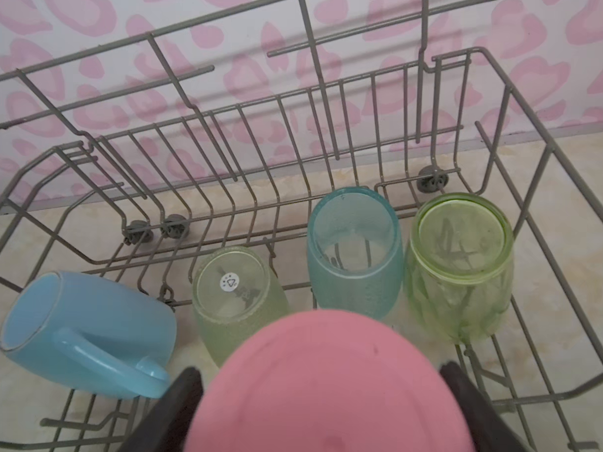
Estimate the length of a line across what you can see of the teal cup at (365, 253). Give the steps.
Real size ≈ 5.7 cm
Endpoints: (307, 253), (402, 253)
Apparent size = 402 − 307 = 95 px
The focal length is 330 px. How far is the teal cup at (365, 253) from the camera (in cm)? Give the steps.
Distance = focal length × real size / apparent size = 330 × 5.7 / 95 = 19.8 cm
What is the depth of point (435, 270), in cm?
21.0
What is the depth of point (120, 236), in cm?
47.6
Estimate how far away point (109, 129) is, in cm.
47.9
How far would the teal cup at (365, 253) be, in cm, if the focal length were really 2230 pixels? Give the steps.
Distance = focal length × real size / apparent size = 2230 × 5.7 / 95 = 133.8 cm
